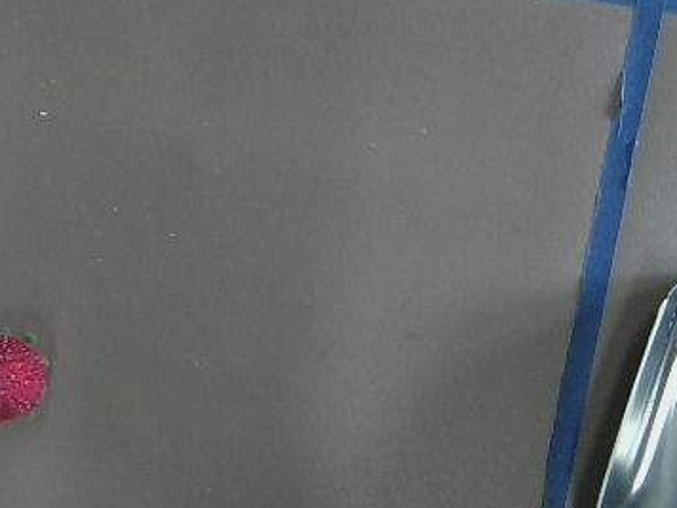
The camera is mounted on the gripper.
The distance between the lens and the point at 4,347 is 31.9cm.
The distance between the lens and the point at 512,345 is 33.0cm.
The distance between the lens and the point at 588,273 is 32.6cm.
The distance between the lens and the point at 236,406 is 33.5cm.
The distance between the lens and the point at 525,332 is 32.9cm.
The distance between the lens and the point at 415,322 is 33.0cm.
